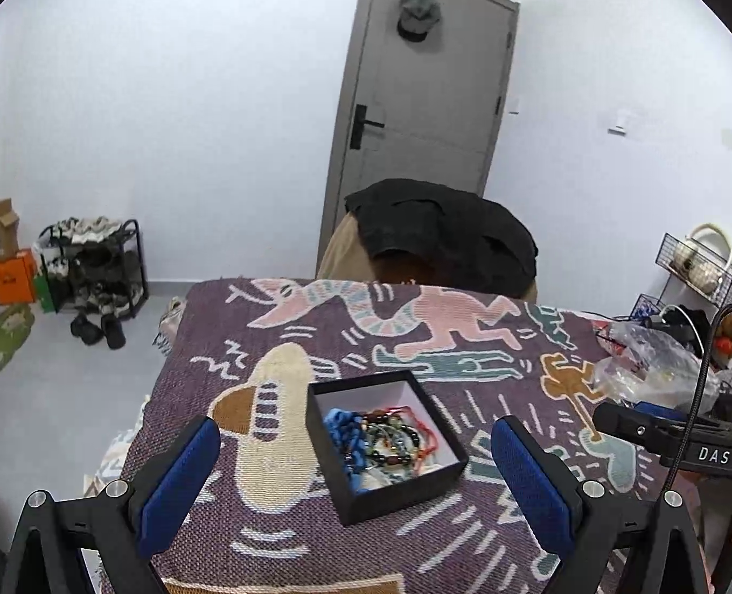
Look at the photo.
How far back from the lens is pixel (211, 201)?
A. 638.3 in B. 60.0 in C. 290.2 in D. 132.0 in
B. 60.0 in
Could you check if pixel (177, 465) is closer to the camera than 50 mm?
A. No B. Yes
A. No
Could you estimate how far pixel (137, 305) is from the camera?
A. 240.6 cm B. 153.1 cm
B. 153.1 cm
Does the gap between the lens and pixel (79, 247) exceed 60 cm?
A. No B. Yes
B. Yes
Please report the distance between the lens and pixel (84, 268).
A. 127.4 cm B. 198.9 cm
A. 127.4 cm
